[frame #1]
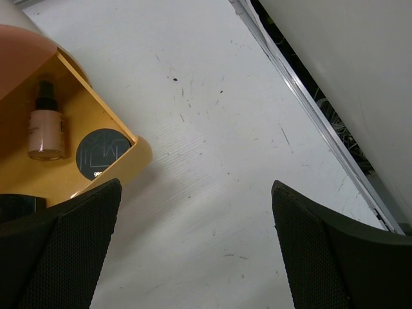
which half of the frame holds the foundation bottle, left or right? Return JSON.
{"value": "left"}
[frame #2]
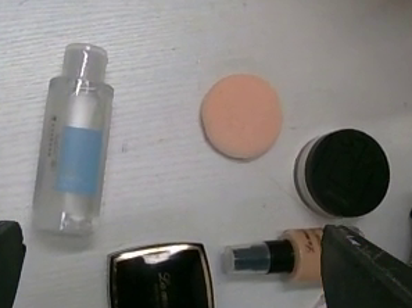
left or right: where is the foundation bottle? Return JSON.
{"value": "right"}
